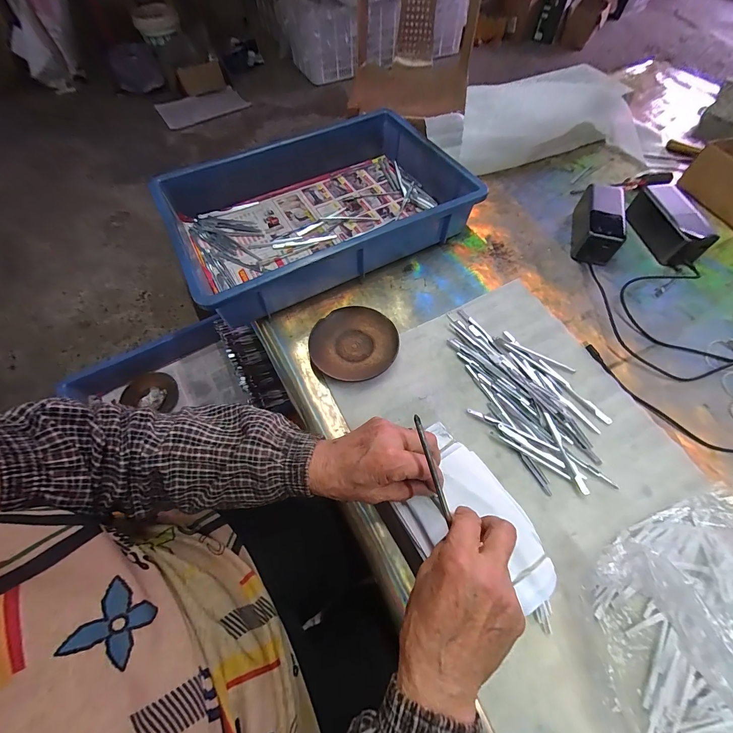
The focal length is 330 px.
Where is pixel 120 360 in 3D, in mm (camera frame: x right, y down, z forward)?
(-536, -14, 714)

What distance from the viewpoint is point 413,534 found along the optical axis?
301 mm

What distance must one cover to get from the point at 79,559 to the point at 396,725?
0.692 feet

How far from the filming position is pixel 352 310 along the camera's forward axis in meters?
0.462

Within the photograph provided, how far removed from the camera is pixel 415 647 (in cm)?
20.8

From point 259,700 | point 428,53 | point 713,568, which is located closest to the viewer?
point 259,700

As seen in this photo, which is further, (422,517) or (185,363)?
(185,363)

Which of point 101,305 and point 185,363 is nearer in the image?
point 185,363

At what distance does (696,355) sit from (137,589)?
63.9cm

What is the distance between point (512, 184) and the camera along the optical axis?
2.043 feet

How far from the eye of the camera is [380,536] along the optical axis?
33.3 cm

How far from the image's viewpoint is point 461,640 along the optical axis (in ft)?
0.668

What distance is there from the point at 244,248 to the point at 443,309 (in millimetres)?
336

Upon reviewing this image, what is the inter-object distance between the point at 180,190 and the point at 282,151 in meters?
0.222

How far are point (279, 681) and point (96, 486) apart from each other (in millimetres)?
224

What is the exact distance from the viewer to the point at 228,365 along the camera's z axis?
793 millimetres

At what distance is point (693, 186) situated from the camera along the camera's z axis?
0.605 m

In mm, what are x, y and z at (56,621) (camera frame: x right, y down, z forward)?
(-168, 138, 178)

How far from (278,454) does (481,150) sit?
63.3cm

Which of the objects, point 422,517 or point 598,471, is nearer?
point 422,517

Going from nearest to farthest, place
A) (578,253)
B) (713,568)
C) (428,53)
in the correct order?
(713,568)
(578,253)
(428,53)

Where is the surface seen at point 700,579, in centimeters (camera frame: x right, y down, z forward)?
(30.9, 19.7, 30.4)

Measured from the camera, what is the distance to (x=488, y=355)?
0.417m
